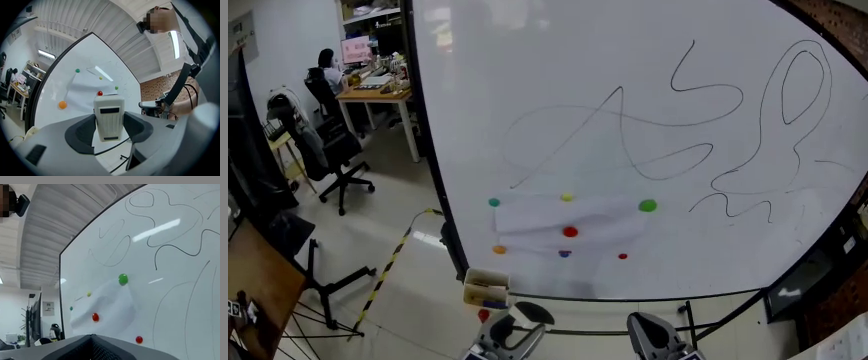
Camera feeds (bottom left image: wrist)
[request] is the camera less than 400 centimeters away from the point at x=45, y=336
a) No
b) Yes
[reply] b
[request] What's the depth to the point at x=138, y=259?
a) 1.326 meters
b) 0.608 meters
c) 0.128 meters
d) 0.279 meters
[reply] d
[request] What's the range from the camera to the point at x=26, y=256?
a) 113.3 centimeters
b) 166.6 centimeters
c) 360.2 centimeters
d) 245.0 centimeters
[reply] b
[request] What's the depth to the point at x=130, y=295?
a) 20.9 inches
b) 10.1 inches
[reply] b
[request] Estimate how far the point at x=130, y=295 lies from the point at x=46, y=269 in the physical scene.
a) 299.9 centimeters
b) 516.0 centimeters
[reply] a
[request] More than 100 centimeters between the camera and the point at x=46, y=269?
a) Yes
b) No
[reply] a
